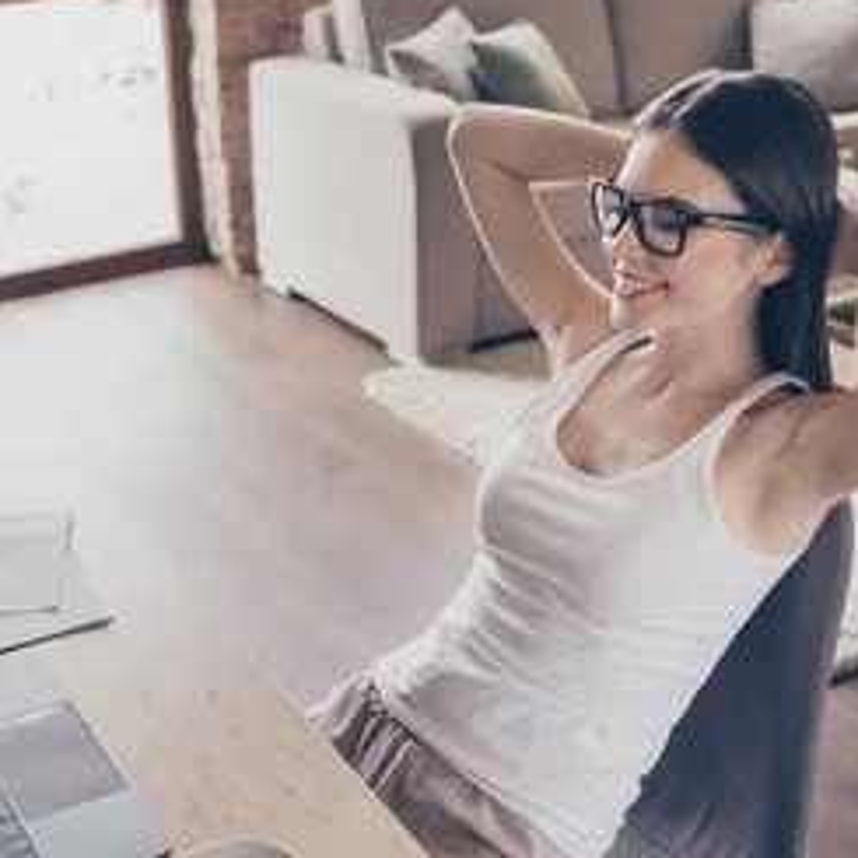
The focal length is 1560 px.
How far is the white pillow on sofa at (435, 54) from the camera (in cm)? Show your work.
Edges: (382, 55), (474, 56)
Actual size ≈ 23.5 cm
Apparent size = √((474 − 382)² + (56 − 55)²) = 92 px
Depth = focal length × actual size ÷ apparent size = 1560 × 23.5 ÷ 92 = 398.5 cm
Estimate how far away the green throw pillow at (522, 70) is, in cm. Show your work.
Edges: (471, 37), (590, 116)
Actual size ≈ 36.3 cm
Apparent size = √((590 − 471)² + (116 − 37)²) = 143 px
Depth = focal length × actual size ÷ apparent size = 1560 × 36.3 ÷ 143 = 396.0 cm
